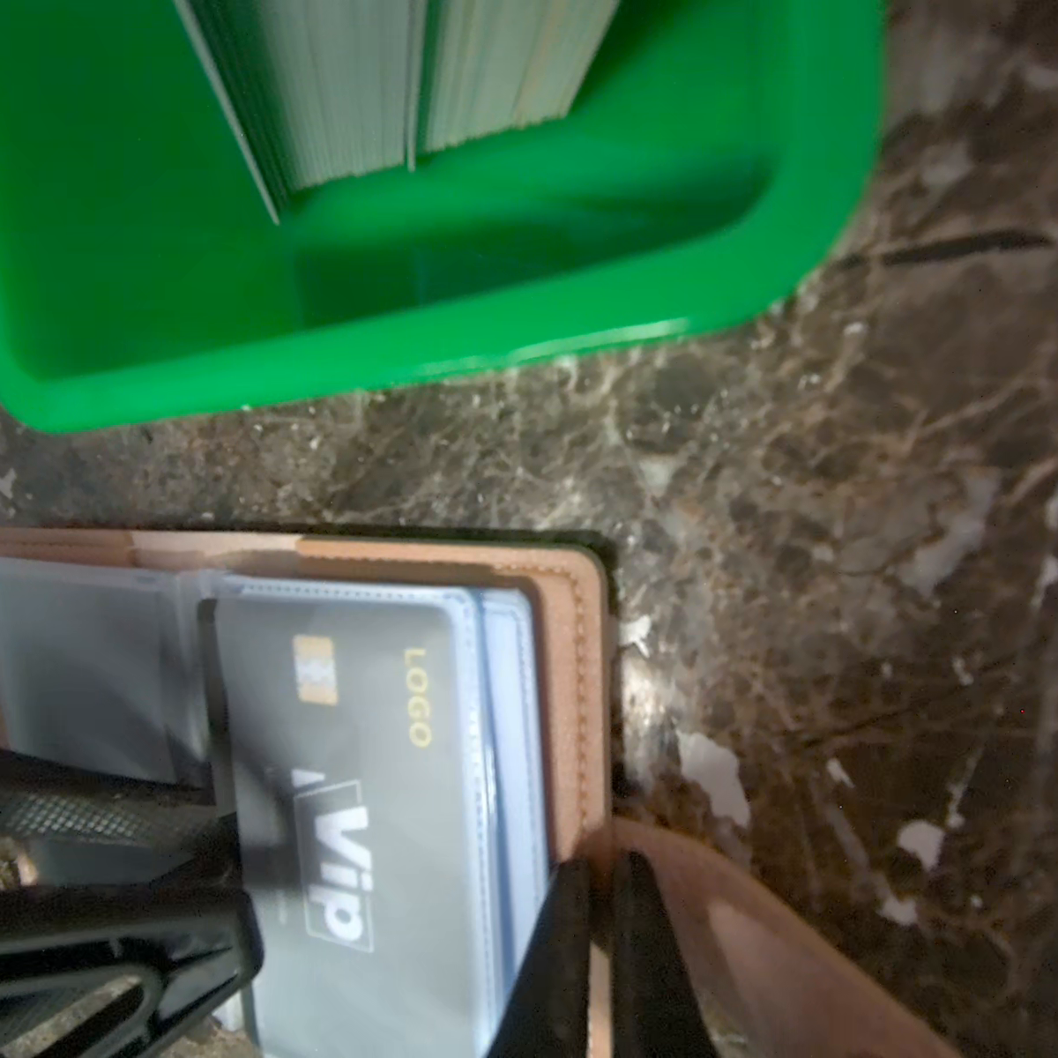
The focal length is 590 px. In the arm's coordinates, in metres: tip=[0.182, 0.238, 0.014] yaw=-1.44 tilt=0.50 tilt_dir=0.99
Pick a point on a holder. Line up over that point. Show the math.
Holder: pixel (570, 687)
Going straight down, the gripper lands at: (602, 867)
Gap right in the image ~ -0.003 m
Gap up in the image ~ 0.032 m
Image right, in the arm's axes = (cos(yaw), sin(yaw)) = (cos(-1.44), sin(-1.44)) = (0.130, -0.991)
Image up, in the arm's axes = (-sin(yaw), cos(yaw)) = (0.991, 0.130)
Move = gap right * image right + gap up * image up = -0.003 * (0.130, -0.991) + 0.032 * (0.991, 0.130) = (0.031, 0.007) m
Goal = tip + move = (0.182, 0.238) + (0.031, 0.007) = (0.213, 0.245) m
Distance to move = sqrt(0.031**2 + 0.007**2) = 0.032 m
Lined up before moving (within 0.02 m)? 0.032 >= 0.02, so no
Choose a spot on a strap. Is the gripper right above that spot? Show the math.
Strap: pixel (745, 915)
Going straight down, the gripper lands at: (602, 867)
Gap right in the image ~ 0.023 m
Gap up in the image ~ 0.002 m
Image right, in the arm's axes = (cos(yaw), sin(yaw)) = (cos(-1.44), sin(-1.44)) = (0.130, -0.991)
Image up, in the arm's axes = (-sin(yaw), cos(yaw)) = (0.991, 0.130)
Move = gap right * image right + gap up * image up = 0.023 * (0.130, -0.991) + 0.002 * (0.991, 0.130) = (0.005, -0.023) m
Goal = tip + move = (0.182, 0.238) + (0.005, -0.023) = (0.187, 0.215) m
Distance to move = sqrt(0.005**2 + (-0.023)**2) = 0.024 m
Lined up (within 0.02 m)? 0.024 >= 0.02, so no
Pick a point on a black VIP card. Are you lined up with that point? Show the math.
Black VIP card: pixel (361, 732)
Going straight down, the gripper lands at: (602, 867)
Gap right in the image ~ -0.039 m
Gap up in the image ~ 0.021 m
Image right, in the arm's axes = (cos(yaw), sin(yaw)) = (cos(-1.44), sin(-1.44)) = (0.130, -0.991)
Image up, in the arm's axes = (-sin(yaw), cos(yaw)) = (0.991, 0.130)
Move = gap right * image right + gap up * image up = -0.039 * (0.130, -0.991) + 0.021 * (0.991, 0.130) = (0.016, 0.041) m
Goal = tip + move = (0.182, 0.238) + (0.016, 0.041) = (0.198, 0.279) m
Distance to move = sqrt(0.016**2 + 0.041**2) = 0.044 m
Lined up (within 0.02 m)? 0.044 >= 0.02, so no
